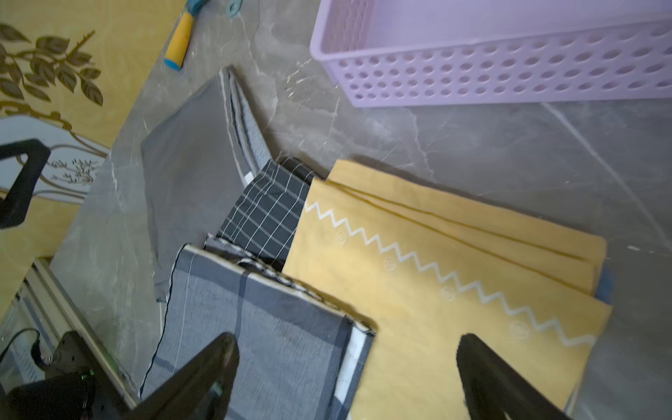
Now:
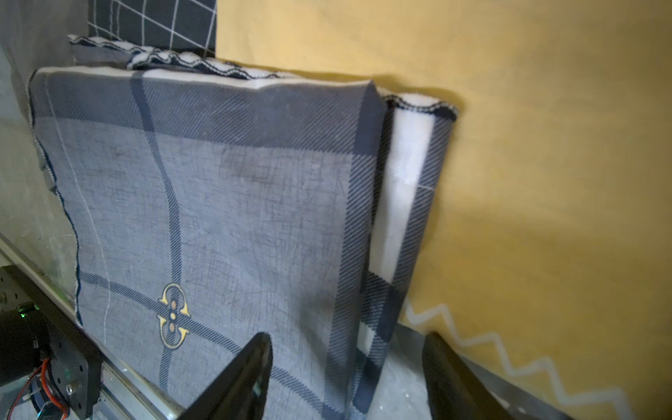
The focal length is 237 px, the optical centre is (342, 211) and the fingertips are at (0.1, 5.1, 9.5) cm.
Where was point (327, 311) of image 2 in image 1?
[312, 413]
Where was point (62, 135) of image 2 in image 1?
[189, 282]
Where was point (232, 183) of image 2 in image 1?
[279, 338]
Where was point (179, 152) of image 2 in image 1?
[254, 312]
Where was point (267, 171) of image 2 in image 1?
[297, 338]
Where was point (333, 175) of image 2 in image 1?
[325, 351]
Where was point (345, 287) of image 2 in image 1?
[322, 402]
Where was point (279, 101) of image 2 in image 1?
[308, 309]
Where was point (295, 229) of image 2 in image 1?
[304, 368]
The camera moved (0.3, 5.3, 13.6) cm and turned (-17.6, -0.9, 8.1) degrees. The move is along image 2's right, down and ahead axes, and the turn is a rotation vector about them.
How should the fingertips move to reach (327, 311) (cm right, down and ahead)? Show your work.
In image 1: (312, 413)
Lens distortion: small, but non-square pixels can throw off triangulation
Depth ≈ 9.4 cm
Right of the camera ≈ -0.6 cm
Down from the camera ≈ 3.7 cm
From the fingertips = (right, down, depth) - fingertips = (-0.6, 3.7, 9.4) - (0.1, 5.1, 9.5) = (-0.7, -1.4, -0.1) cm
Between the fingers? maybe
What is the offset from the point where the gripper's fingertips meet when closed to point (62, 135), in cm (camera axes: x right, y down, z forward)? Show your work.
In image 1: (189, 282)
Lens distortion: small
Without the rotation = (189, 282) rotated by (17.6, 0.9, -8.1) degrees = (208, 226)
Disparity in x = 208 - 62 = 146 px
Pixels from centre = 208 - 342 = -134 px
Depth = (focal length * move right - pixels from centre * move ahead) / disparity = (237 * 0.3 - (-134) * 13.6) / 146 = (71.1 - (-1822.4)) / 146 = 1893.5 / 146 = 13.0 cm
Right of the camera ≈ -15.4 cm
Down from the camera ≈ -3.9 cm
From the fingertips = (right, down, depth) - fingertips = (-15.4, -3.9, 13.0) - (0.1, 5.1, 9.5) = (-15.5, -9.0, 3.5) cm
Between the fingers? no
